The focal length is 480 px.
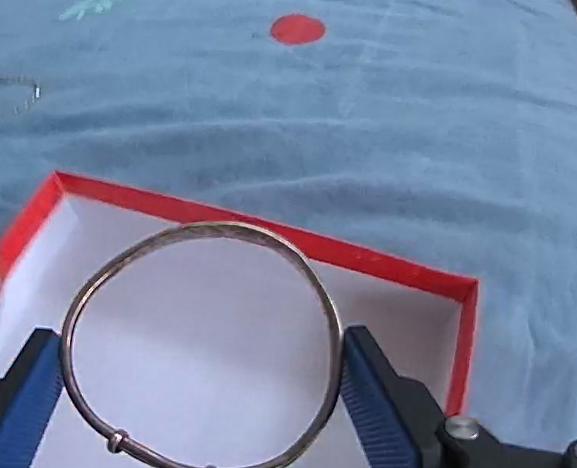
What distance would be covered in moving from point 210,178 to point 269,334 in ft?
0.321

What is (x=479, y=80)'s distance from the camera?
0.327 metres

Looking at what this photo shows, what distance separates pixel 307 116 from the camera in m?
0.293

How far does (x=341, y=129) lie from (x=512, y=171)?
0.111 m

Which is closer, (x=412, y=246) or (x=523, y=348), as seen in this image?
(x=523, y=348)

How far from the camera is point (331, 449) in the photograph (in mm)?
182

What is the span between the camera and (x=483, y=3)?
42.1 cm

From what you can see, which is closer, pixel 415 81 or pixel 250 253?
pixel 250 253

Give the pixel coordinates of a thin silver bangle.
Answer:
(200,229)

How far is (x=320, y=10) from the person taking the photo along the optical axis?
38.3 cm

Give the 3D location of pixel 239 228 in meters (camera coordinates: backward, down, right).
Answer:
(-0.126, -0.002, -0.013)

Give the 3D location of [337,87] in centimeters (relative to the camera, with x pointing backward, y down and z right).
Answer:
(-31.2, -9.8, 3.5)

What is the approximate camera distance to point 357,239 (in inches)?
9.50

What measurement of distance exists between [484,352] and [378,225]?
0.085m

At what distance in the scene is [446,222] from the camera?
9.69 inches

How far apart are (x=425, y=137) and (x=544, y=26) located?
273 mm

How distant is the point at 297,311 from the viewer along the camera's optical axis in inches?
8.65

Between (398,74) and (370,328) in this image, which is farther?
(398,74)
